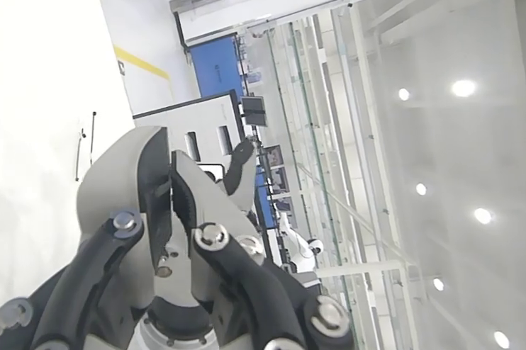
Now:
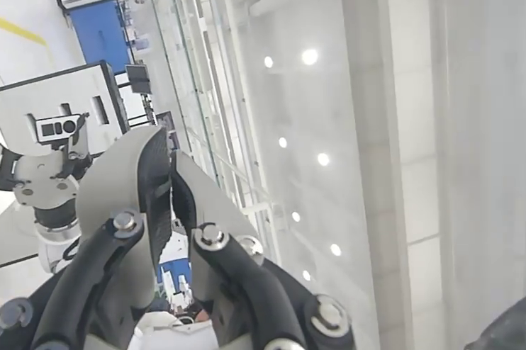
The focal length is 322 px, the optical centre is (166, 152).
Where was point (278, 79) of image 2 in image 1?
[417, 114]
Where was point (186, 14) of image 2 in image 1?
[305, 46]
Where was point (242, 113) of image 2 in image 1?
[370, 153]
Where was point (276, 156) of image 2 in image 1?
[411, 204]
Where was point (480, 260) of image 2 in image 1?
out of view
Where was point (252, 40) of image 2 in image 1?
[382, 70]
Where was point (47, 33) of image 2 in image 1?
[170, 69]
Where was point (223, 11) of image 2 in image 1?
[350, 40]
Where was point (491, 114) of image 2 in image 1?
out of view
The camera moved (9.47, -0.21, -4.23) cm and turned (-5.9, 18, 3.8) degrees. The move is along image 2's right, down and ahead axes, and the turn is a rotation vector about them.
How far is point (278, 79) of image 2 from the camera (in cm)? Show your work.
Same point in image 1: (417, 114)
Lens distortion: small
With the camera's turn undone = (417, 114) rotated by (5.9, -18, -3.8) degrees = (282, 77)
Disparity in x = 282 - 278 = 4 px, too small to triangulate
Estimated depth: about 409.0 cm
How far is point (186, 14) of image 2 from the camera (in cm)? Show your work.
Same point in image 1: (305, 46)
Lens distortion: small
With the camera's turn undone = (305, 46) rotated by (5.9, -18, -3.8) degrees = (191, 12)
Disparity in x = 191 - 186 = 5 px, too small to triangulate
Estimated depth: about 480.0 cm
